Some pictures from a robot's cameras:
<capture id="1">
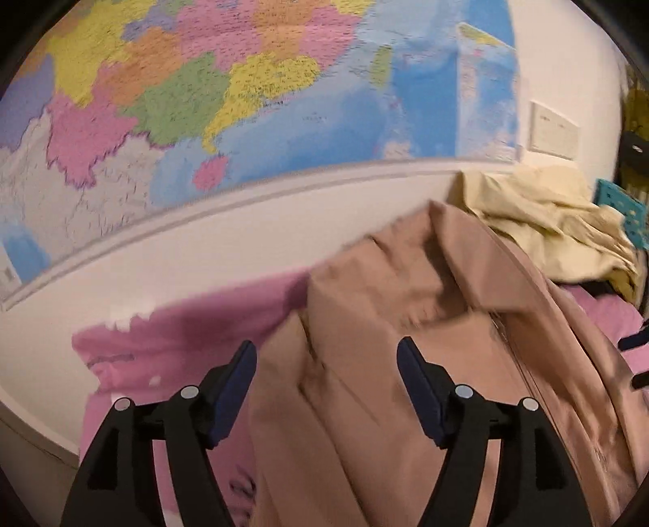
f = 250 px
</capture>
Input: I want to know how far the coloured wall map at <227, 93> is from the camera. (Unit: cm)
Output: Roughly 15.1cm from the viewpoint.
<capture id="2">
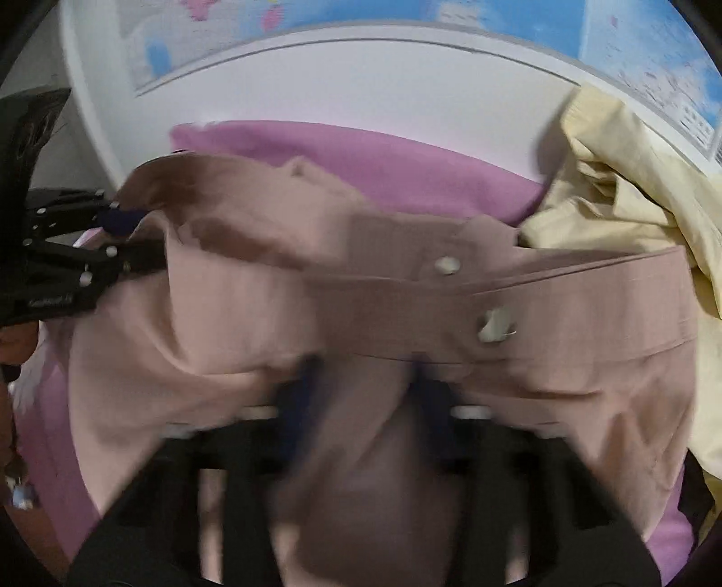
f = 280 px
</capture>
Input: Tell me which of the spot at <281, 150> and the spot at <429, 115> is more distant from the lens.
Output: I'd go with the spot at <281, 150>.
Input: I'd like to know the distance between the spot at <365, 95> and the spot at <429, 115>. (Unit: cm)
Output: ~6.1cm
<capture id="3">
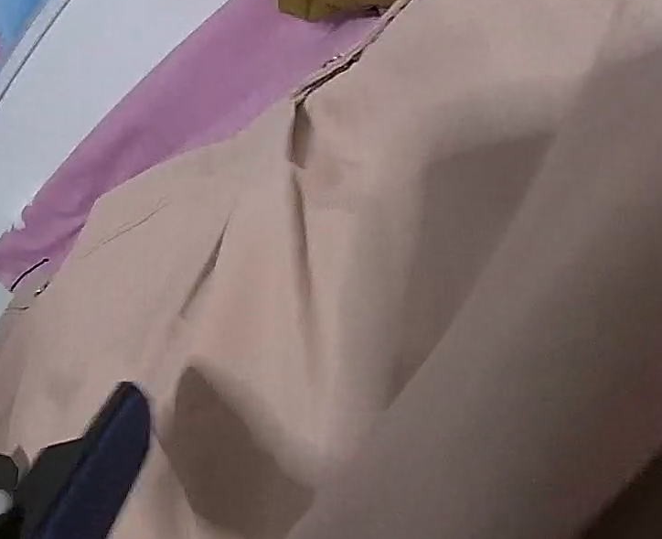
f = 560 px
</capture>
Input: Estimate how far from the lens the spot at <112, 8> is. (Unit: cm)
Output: It's about 37.5cm away.
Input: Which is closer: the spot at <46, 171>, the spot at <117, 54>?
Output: The spot at <117, 54> is nearer.
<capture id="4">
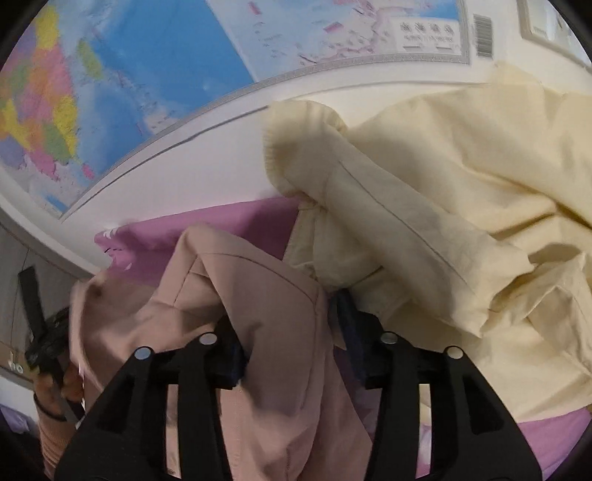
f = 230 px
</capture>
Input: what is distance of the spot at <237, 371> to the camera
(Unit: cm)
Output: It's about 6.5cm away.
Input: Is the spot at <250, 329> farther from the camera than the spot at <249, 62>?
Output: nope
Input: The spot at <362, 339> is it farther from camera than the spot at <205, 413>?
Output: yep
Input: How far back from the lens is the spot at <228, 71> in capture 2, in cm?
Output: Its depth is about 23.2cm.
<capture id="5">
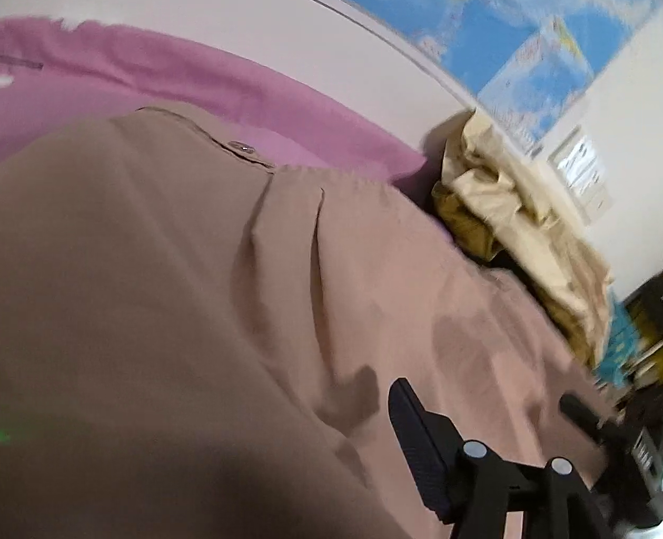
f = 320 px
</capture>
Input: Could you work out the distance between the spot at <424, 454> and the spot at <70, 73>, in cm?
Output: roughly 40.8cm
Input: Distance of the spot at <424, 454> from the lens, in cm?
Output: It's 7.8cm away.
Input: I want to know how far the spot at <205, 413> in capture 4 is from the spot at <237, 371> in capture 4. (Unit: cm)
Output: Around 2.3cm.
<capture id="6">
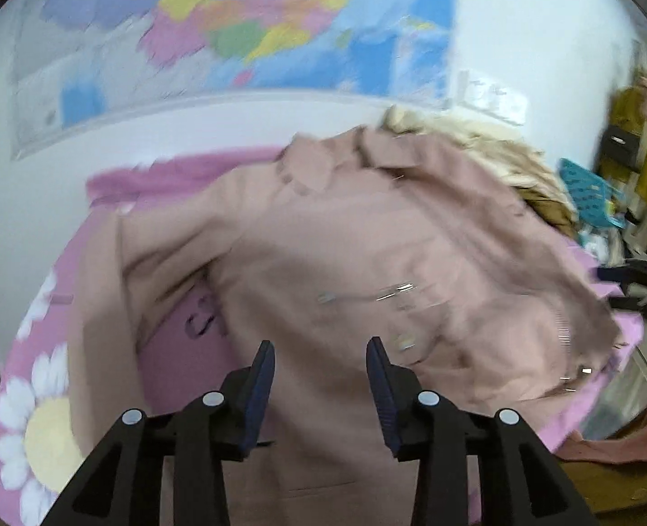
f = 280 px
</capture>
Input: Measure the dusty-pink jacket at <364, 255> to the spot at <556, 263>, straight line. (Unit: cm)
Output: That's roughly 28.4cm.
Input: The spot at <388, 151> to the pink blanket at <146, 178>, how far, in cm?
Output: The distance is about 41.9cm.
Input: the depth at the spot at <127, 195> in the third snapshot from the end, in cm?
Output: 26.2cm, roughly.
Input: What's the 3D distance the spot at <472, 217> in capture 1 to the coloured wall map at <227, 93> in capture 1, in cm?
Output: ~26.8cm
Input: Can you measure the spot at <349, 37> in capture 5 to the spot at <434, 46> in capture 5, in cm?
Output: About 9.3cm apart.
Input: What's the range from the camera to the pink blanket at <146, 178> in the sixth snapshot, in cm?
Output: Its depth is about 39.7cm.
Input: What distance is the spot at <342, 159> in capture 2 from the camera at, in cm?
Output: The depth is 25.1cm.
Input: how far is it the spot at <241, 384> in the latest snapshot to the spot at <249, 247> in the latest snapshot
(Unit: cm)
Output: My estimate is 17.0cm.
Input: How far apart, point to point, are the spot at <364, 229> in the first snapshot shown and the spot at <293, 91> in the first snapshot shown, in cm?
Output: The distance is about 15.9cm.
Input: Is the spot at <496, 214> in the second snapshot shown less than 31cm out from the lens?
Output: yep
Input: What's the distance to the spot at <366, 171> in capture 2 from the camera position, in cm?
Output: About 24.5cm.
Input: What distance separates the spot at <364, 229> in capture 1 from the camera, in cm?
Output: Depth: 26.3cm.
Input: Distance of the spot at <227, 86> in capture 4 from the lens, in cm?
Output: I'd estimate 12.4cm.
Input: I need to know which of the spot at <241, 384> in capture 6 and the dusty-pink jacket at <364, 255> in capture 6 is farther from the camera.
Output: The farther one is the dusty-pink jacket at <364, 255> in capture 6.
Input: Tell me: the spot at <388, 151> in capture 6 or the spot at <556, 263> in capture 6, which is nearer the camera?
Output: The spot at <556, 263> in capture 6 is in front.
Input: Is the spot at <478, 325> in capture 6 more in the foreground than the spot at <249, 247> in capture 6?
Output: yep
